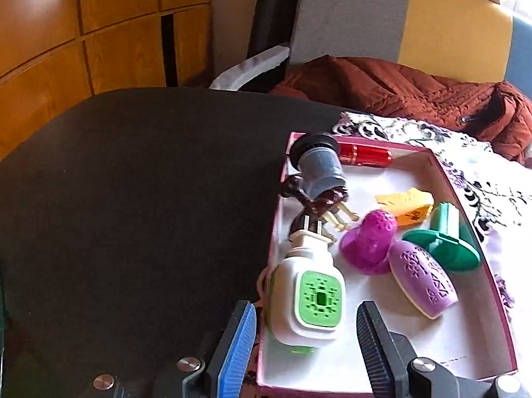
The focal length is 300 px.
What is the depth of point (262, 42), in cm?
95.1
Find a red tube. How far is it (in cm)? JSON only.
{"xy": [367, 154], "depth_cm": 34.6}
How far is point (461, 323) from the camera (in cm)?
21.5
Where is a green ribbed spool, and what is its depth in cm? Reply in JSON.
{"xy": [444, 240], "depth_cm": 23.3}
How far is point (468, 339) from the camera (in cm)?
20.5
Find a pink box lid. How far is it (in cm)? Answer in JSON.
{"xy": [499, 303], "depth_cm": 19.7}
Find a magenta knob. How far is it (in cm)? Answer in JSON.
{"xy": [370, 240], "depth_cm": 23.9}
